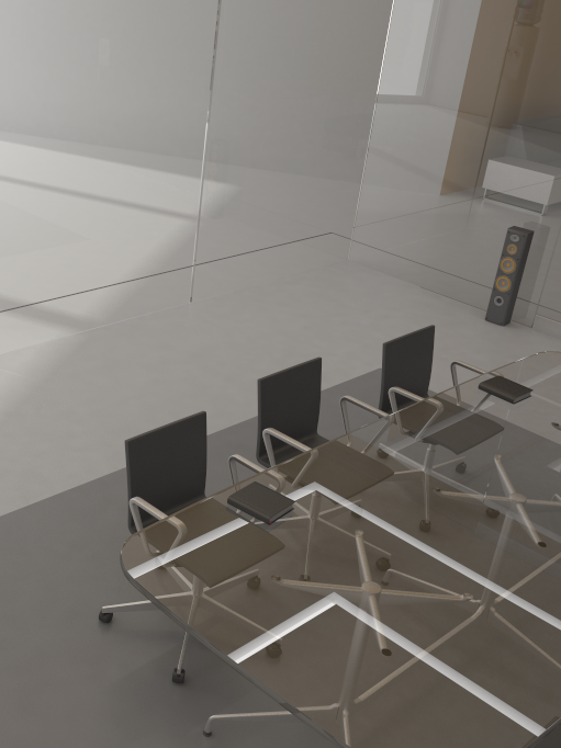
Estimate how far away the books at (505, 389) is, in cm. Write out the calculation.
Endpoints: (483, 380), (527, 398)
Physical span ~ 21.4 cm
Apparent span = sqrt((527 - 483)**2 + (398 - 380)**2) = 48 px
Focal length ~ 970 px
Depth = focal length * physical span / apparent span = 970 * 21.4 / 48 = 432.5 cm
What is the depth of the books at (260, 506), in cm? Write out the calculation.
Endpoints: (234, 492), (284, 516)
Physical span ~ 19.6 cm
Apparent span = sqrt((284 - 234)**2 + (516 - 492)**2) = 55 px
Depth = focal length * physical span / apparent span = 970 * 19.6 / 55 = 345.7 cm
